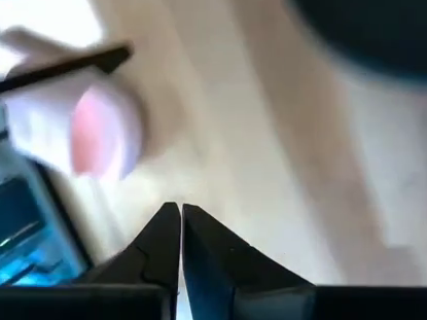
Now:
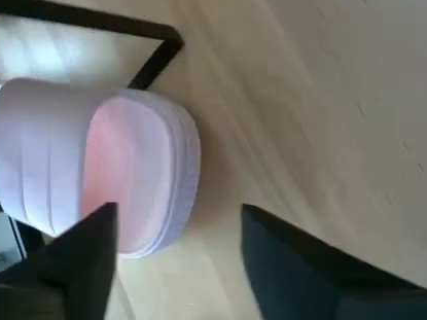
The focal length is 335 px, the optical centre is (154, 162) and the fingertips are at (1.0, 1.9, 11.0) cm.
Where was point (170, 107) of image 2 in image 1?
[123, 101]
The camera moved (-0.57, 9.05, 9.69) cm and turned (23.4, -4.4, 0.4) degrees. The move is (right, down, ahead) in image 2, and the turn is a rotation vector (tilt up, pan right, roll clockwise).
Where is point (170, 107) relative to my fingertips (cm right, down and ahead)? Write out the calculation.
In image 1: (123, 101)
Lens distortion: small
Without the rotation = (123, 101) rotated by (-23.4, 4.4, -0.4) degrees = (149, 240)
Shift in y = 240 - 107 = 133 px
Pixels from centre = 240 - 162 = 78 px
Depth = (focal length * move down - pixels from centre * move ahead) / shift = (335 * 9.05 - 78 * 9.69) / 133 = (3031.75 - 755.82) / 133 = 2275.93 / 133 = 17.1 cm
Right of the camera = (x - centre x) * depth / focal length = (170 - 154) * 17.1 / 335 = 0.8 cm
Down from the camera = (y - centre y) * depth / focal length = (107 - 162) * 17.1 / 335 = -2.8 cm
From the fingertips = (right, down, depth) - fingertips = (0.8, -2.8, 17.1) - (1.0, 1.9, 11.0) = (-0.2, -4.7, 6.1) cm
If I closed now, would that point be between the fingertips? no
